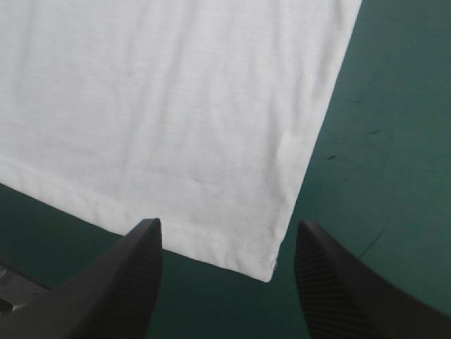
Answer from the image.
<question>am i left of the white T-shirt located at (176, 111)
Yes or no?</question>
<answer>no</answer>
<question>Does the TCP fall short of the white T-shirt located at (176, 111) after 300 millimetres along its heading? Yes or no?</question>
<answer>no</answer>
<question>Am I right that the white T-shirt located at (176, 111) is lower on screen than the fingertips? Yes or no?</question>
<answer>no</answer>
